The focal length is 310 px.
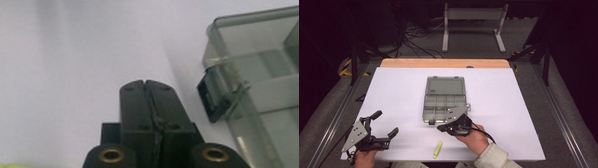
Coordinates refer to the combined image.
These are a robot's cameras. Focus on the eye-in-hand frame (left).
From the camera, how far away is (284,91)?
183mm

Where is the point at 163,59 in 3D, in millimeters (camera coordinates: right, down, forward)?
(10, -18, 225)

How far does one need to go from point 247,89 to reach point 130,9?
125 mm

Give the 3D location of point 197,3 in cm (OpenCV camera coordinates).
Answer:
(3.9, -6.7, 25.8)

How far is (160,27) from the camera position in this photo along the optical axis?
0.24 m

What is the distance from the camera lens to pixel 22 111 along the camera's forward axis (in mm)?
194

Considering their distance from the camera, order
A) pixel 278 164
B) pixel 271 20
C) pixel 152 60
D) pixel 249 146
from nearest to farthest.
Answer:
pixel 278 164 → pixel 249 146 → pixel 271 20 → pixel 152 60

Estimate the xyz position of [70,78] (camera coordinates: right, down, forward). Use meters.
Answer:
(-0.056, -0.003, 0.210)

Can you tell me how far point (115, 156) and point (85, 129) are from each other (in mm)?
128

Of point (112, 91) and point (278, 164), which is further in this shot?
point (112, 91)

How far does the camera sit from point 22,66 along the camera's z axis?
0.698 ft

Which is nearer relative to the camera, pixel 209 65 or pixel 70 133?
pixel 70 133

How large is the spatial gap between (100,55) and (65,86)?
0.116ft

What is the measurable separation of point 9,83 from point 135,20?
0.353 feet

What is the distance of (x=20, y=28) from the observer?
0.23m

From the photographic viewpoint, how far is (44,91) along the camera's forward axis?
0.667ft

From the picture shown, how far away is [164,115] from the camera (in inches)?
3.29

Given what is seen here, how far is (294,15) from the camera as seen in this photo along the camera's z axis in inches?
8.04

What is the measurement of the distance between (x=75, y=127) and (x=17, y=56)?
0.07m

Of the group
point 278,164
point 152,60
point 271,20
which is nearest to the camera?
point 278,164

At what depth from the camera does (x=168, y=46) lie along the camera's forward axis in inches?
9.11

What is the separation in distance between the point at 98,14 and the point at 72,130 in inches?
4.03

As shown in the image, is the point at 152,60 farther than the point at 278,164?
Yes
